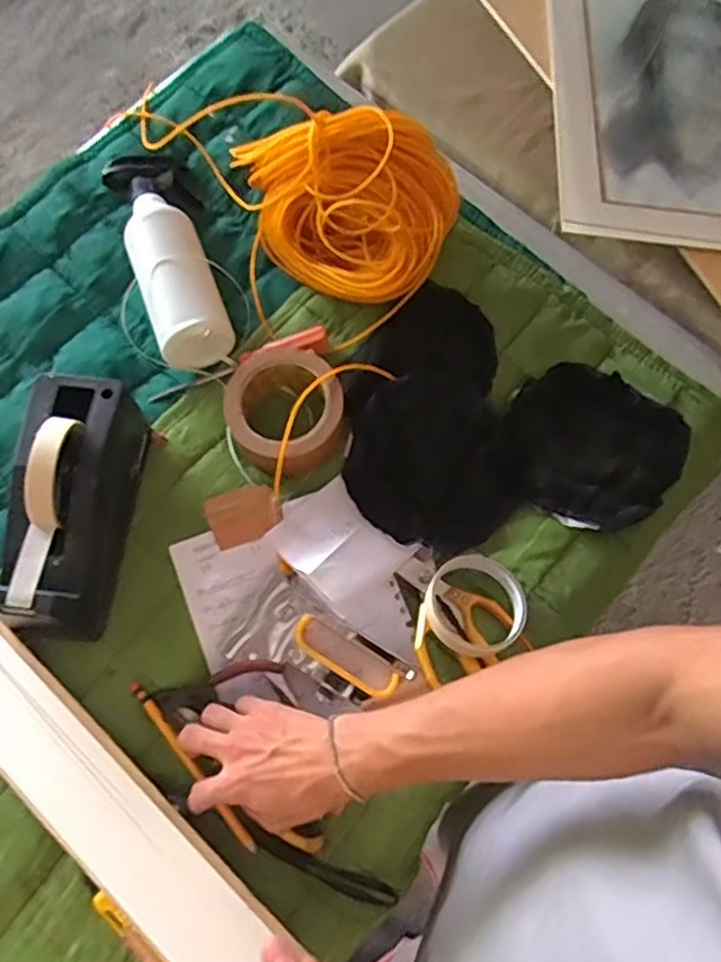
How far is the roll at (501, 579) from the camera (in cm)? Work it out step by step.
Edge pixels: (421, 607), (528, 607)
Actual size across the line of sight: about 9.1 cm
Size in the image = 528 - 421 = 107 px
Focal length: about 700 px
Distance = focal length * actual size / size in the image = 700 * 9.1 / 107 = 59.5 cm
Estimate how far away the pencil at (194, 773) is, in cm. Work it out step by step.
Edge pixels: (134, 683), (255, 852)
Actual size across the line of sight: about 16.6 cm
Size in the image = sqrt((255 - 134)^2 + (852 - 683)^2) = 208 px
Distance = focal length * actual size / size in the image = 700 * 16.6 / 208 = 55.9 cm
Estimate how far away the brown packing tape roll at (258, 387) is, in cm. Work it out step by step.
Edge pixels: (288, 347), (288, 476)
Actual size across the line of sight: about 11.6 cm
Size in the image = 476 - 347 = 129 px
Distance = focal length * actual size / size in the image = 700 * 11.6 / 129 = 62.9 cm
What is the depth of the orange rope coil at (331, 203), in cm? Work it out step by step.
Edge pixels: (231, 165), (449, 165)
Actual size across the line of sight: about 20.9 cm
Size in the image = 449 - 231 = 218 px
Distance = focal length * actual size / size in the image = 700 * 20.9 / 218 = 67.1 cm
